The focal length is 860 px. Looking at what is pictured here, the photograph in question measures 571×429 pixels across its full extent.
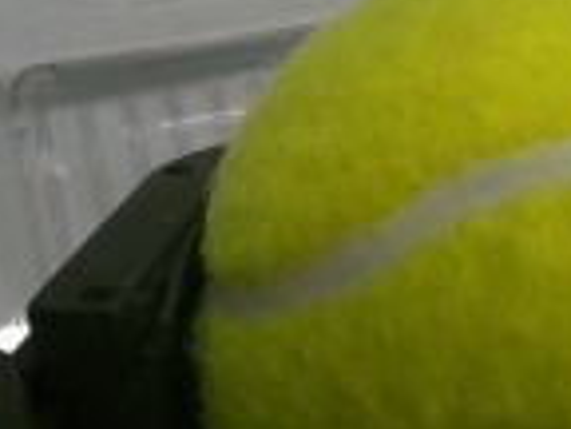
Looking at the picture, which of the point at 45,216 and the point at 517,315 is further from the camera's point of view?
the point at 45,216

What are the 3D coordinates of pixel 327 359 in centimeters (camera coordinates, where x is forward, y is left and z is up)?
(6.4, -0.3, -1.1)

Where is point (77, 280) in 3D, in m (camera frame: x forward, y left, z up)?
(0.080, 0.018, -0.006)

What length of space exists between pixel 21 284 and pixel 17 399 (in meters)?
0.142

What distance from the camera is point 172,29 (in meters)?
0.229

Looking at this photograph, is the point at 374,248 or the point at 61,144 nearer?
the point at 374,248

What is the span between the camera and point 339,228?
6.4 centimetres

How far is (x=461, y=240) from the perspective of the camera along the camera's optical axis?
58mm

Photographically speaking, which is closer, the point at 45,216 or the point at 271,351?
the point at 271,351

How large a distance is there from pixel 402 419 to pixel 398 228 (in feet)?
0.044

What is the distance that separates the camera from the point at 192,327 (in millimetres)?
82

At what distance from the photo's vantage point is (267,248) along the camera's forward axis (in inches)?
2.70

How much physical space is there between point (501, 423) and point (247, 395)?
0.022m

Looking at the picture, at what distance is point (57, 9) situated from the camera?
0.683 feet

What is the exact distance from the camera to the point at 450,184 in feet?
0.194

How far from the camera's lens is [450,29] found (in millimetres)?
64

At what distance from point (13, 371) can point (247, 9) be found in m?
0.169
